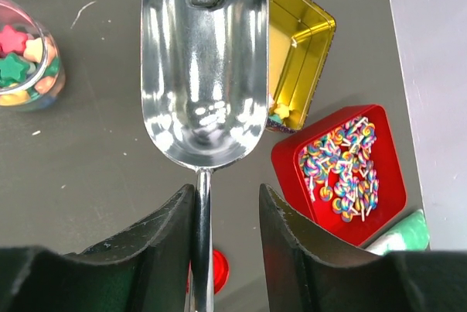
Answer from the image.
How far apart are the jaw tips and the candies located at (x=11, y=52)?
=> It's 0.248 meters.
Is the red tray located at (x=291, y=155) beyond where the jaws end up after a 0.07 meters advance along their pointing direction?
=> yes
Tell me the along-axis distance from the gripper's tips to the tin located at (x=297, y=48).
=> Approx. 0.327 meters.
Would the gripper still be short of the scoop located at (x=204, y=63) after advancing 0.02 meters in the direction it points?
=> yes
